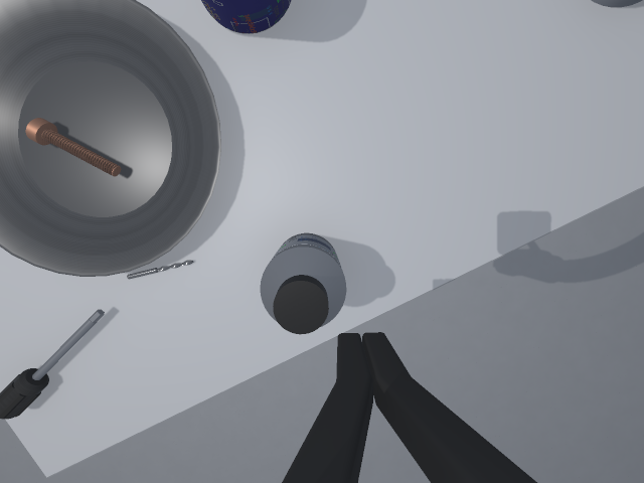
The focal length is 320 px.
[request] distance the bolt near (50, 134) and the plate near (112, 112)
Reply in plain English.
[reply] It comes to 4.7 cm.
[request] In terms of distance to the camera, which is greater: the bottle near (303, 285) or the point at (69, 164)? Reply in plain English.
[reply] The point at (69, 164).
[request] Estimate depth: the point at (164, 143). Reply in plain English.
[reply] 26.6 cm or so.
[request] what is distance of the point at (485, 386) to the camera
Reply in plain English.
[reply] 113.2 cm, roughly.
[request] How far back from the lens is the plate near (112, 112)? Reply in plain English.
[reply] The depth is 26.2 cm.
[request] I need the actual distance from the bottle near (303, 285) to the screwdriver near (36, 377), not the on-screen one. Reply in plain English.
[reply] It comes to 27.6 cm.
